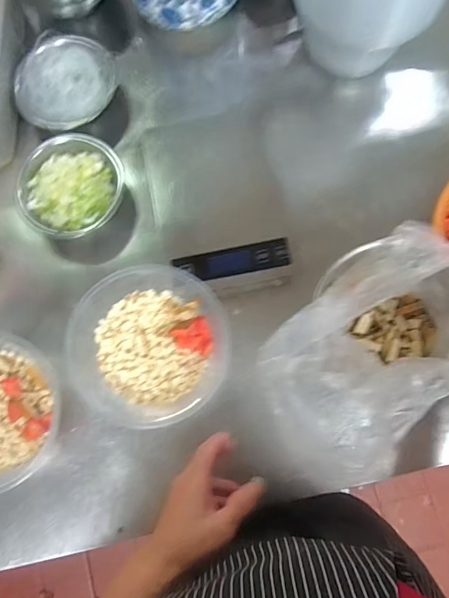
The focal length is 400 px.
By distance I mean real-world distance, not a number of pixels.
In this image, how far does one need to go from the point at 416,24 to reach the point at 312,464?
1.714 feet

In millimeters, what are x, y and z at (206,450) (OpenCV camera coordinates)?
(-18, 146, 362)

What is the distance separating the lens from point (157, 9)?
21.69 inches

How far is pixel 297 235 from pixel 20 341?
34.9cm

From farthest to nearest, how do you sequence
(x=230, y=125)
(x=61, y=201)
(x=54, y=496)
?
1. (x=230, y=125)
2. (x=61, y=201)
3. (x=54, y=496)

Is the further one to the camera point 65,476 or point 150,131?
point 150,131

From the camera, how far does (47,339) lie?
481 millimetres

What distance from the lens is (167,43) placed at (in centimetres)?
61.1

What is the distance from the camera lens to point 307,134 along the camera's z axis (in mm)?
608

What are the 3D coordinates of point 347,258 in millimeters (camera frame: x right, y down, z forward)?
(119, -35, 413)

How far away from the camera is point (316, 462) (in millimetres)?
289

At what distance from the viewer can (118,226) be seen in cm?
54.5

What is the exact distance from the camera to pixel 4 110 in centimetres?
52.6

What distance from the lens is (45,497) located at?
433mm

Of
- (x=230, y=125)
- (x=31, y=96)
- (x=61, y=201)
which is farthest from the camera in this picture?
(x=230, y=125)

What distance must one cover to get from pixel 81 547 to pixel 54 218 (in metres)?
0.39

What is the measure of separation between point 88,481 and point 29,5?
0.67m

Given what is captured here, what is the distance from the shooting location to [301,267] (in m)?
0.49

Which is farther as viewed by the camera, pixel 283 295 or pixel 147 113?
pixel 147 113

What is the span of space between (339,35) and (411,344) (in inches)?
14.74

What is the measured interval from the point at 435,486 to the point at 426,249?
1.06 meters

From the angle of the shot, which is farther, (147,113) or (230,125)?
(230,125)

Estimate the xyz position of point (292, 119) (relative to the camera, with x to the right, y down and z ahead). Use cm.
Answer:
(9.1, -23.9, 60.2)
